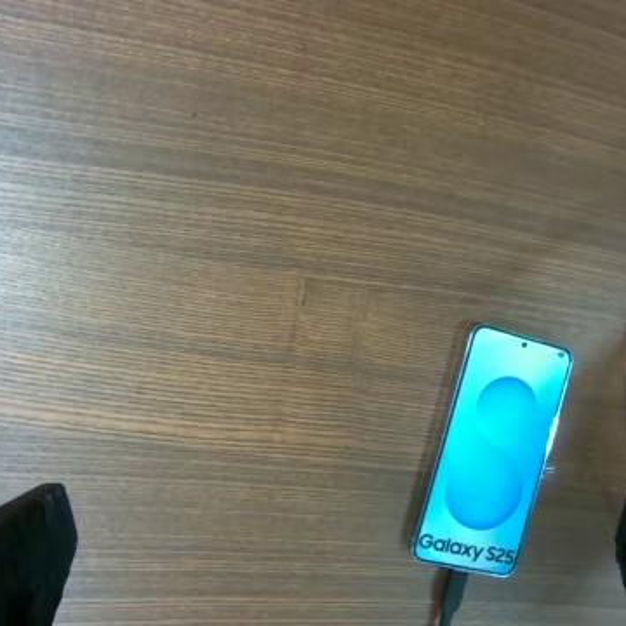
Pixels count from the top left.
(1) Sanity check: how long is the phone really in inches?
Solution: 5.7
